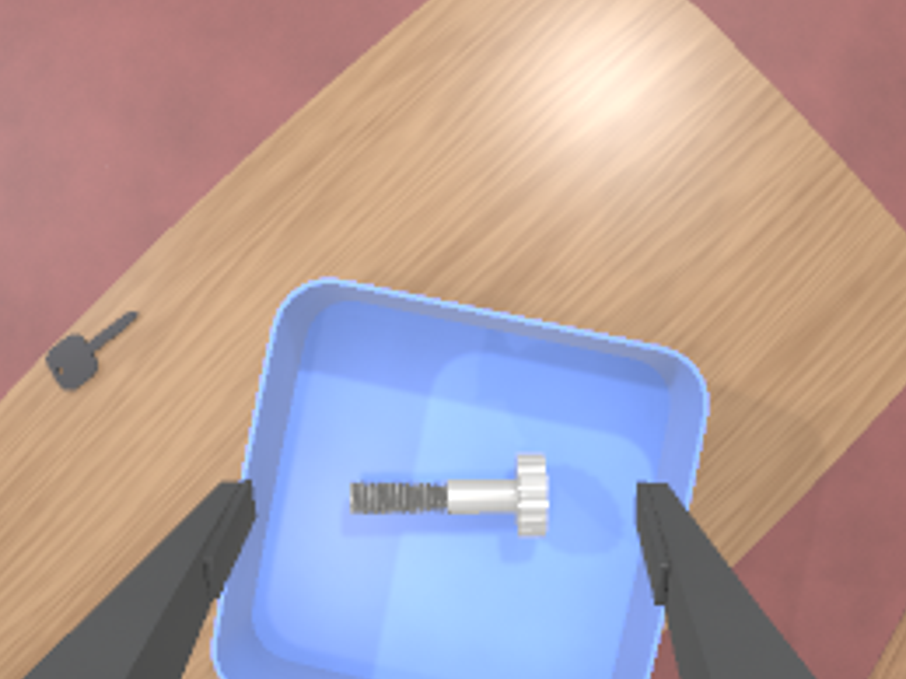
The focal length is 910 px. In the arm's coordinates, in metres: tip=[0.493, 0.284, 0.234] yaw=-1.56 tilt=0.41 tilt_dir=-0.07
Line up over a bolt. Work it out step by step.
Bolt: pixel (466, 495)
Going straight down, the gripper lands at: (462, 435)
Gap right in the image ≈ 0.002 m
Gap up in the image ≈ -0.025 m
Image right, in the arm's axes = (cos(yaw), sin(yaw)) = (cos(-1.56), sin(-1.56)) = (0.011, -1.000)
Image up, in the arm's axes = (-sin(yaw), cos(yaw)) = (1.000, 0.011)
Move = gap right × image right + gap up × image up = 0.002 × (0.011, -1.000) + (-0.025) × (1.000, 0.011) = (-0.025, -0.002) m
New position = tip + move = (0.493, 0.284) + (-0.025, -0.002) = (0.468, 0.282) m
Length of the move = √((-0.025)² + (-0.002)²) = 0.025 m
Lined up before the move (within 0.02 m)? 0.025 ≥ 0.02, so no
